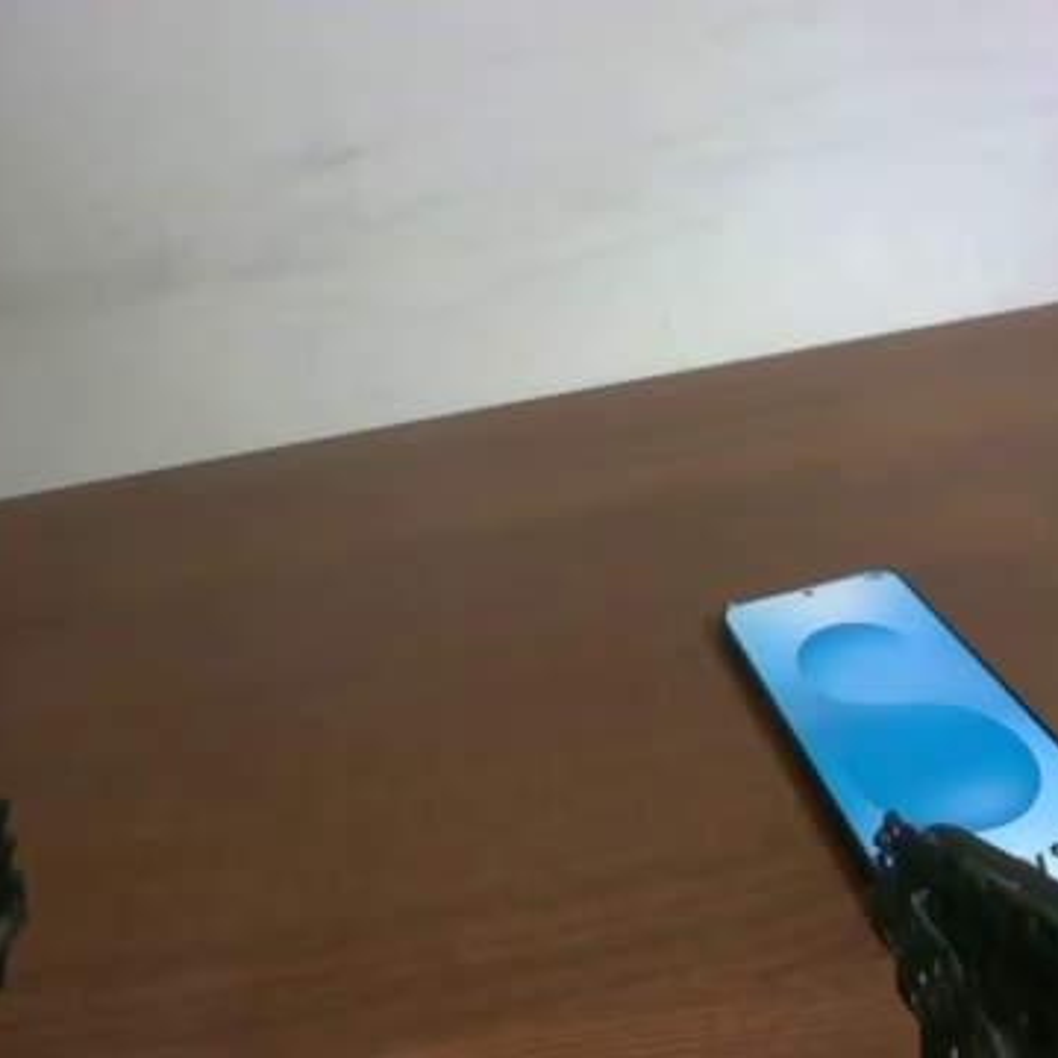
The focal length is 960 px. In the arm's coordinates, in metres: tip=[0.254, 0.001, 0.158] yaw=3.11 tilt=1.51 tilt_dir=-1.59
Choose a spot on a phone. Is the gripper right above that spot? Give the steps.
Phone: pixel (918, 739)
Spot straight below the gripper: below the picture
Error right in the picture ≈ 0.120 m
Error up in the picture ≈ 0.169 m
Picture right, in the arm's axes = (cos(yaw), sin(yaw)) = (cos(3.11), sin(3.11)) = (-1.000, 0.032)
Picture up, in the arm's axes = (-sin(yaw), cos(yaw)) = (-0.032, -1.000)
Move = error right × picture right + error up × picture up = 0.120 × (-1.000, 0.032) + 0.169 × (-0.032, -1.000) = (-0.125, -0.165) m
New position = tip + move = (0.254, 0.001) + (-0.125, -0.165) = (0.129, -0.164) m
Distance to move = √((-0.125)² + (-0.165)²) = 0.207 m
Lined up (within 0.02 m)? 0.207 ≥ 0.02, so no
